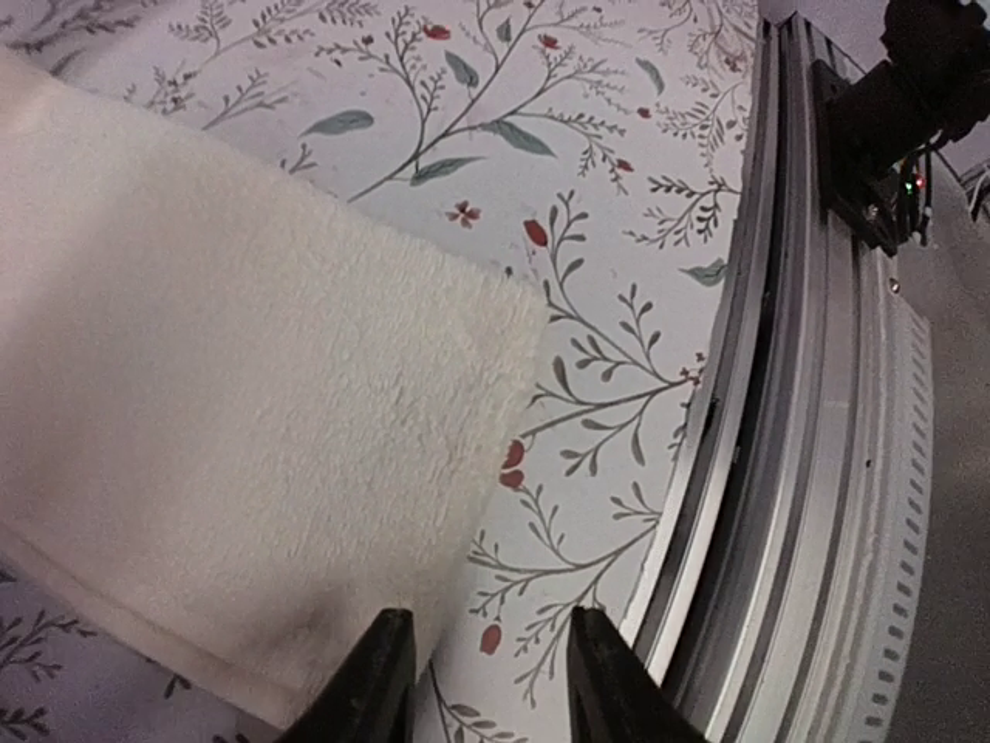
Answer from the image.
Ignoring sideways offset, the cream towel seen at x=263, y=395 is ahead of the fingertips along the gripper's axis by 1.7 in.
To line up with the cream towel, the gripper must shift left.
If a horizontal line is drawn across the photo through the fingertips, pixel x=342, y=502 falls above it.
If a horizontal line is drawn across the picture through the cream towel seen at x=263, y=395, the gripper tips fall below it.
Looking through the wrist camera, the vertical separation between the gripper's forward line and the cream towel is 1.1 in up.
